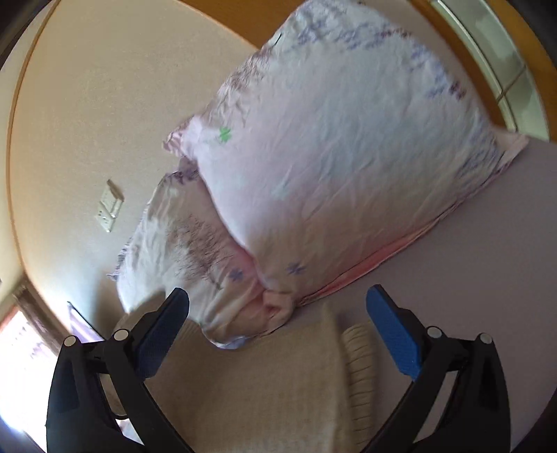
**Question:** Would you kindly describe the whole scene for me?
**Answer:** The view is tilted and shows a bed with a plain greyish sheet and pale pillows in a floral print, set near a light-coloured wall. A beige piece of fabric that looks like clothing lies on the bed in front of the pillows. Two black fingertips reach in from the bottom of the view.

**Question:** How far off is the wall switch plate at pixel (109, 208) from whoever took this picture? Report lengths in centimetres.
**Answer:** 51 cm.

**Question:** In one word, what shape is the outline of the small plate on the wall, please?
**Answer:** Rectangular

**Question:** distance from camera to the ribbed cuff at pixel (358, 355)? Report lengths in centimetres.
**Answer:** 17 cm.

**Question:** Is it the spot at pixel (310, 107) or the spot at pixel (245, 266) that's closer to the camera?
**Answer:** The spot at pixel (310, 107).

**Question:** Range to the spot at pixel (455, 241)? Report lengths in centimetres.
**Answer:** 18 cm.

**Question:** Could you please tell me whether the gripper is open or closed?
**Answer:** It is open.

